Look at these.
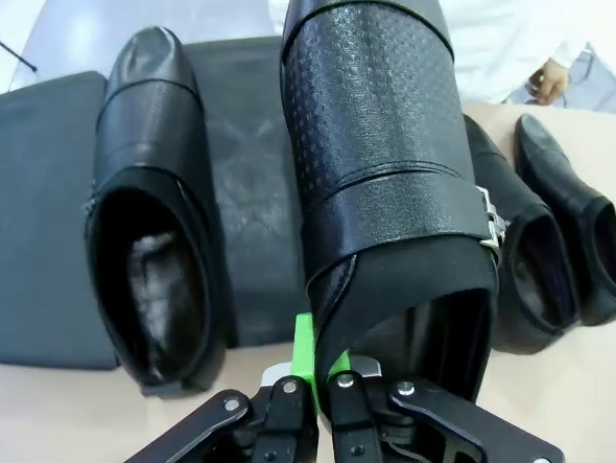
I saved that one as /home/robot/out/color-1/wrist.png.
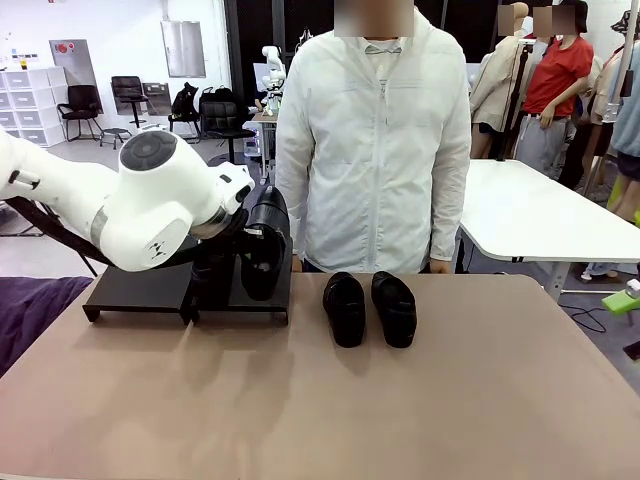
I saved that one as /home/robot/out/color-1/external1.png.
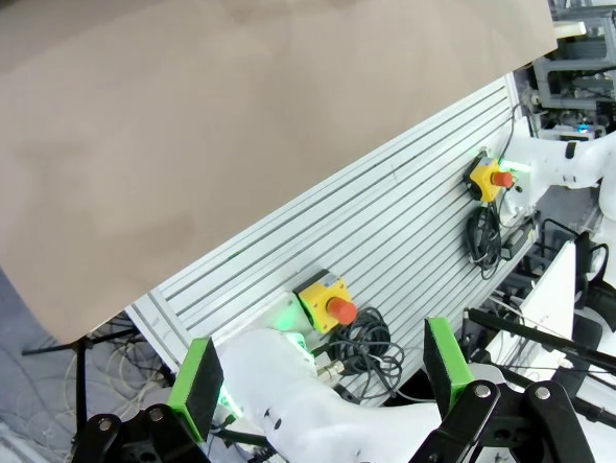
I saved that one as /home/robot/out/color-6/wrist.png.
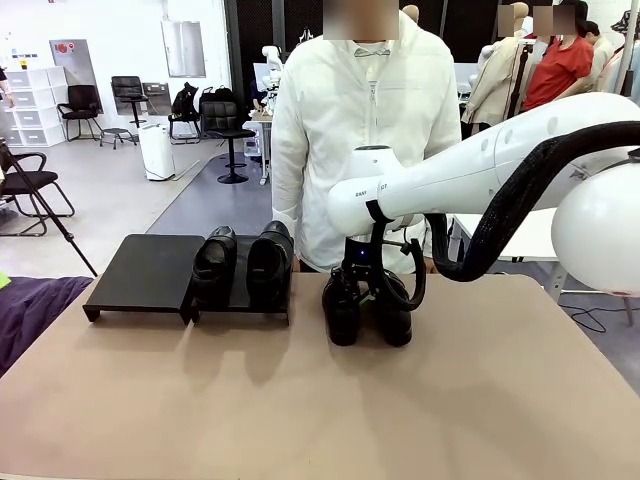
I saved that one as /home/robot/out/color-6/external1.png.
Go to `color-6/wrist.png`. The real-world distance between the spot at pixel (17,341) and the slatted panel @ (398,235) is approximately 132 centimeters.
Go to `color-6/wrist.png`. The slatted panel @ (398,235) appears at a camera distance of 76 centimeters.
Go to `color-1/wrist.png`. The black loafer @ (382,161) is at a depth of 11 centimeters.
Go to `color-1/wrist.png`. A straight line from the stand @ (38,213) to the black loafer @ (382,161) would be 29 centimeters long.
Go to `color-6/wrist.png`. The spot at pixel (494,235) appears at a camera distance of 90 centimeters.
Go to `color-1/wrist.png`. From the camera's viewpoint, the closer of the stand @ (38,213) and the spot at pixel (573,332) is the stand @ (38,213).
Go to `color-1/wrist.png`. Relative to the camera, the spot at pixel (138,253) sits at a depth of 21 centimeters.
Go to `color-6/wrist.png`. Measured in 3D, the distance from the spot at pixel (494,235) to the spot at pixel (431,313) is 26 centimeters.
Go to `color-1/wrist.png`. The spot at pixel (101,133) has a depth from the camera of 22 centimeters.
